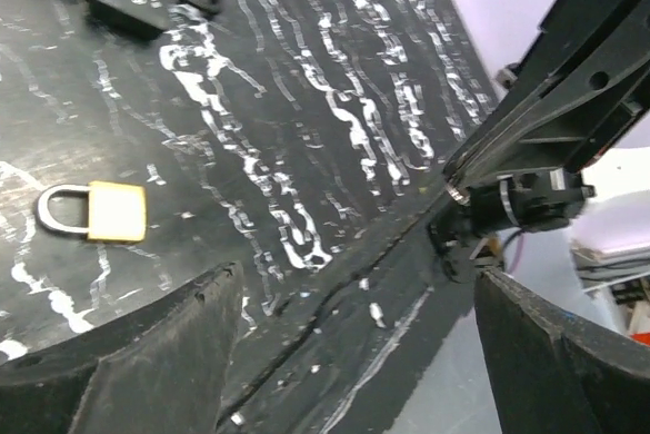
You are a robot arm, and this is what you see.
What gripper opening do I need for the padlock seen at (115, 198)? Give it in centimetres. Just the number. 3.5
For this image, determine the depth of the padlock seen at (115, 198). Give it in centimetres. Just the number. 29.5
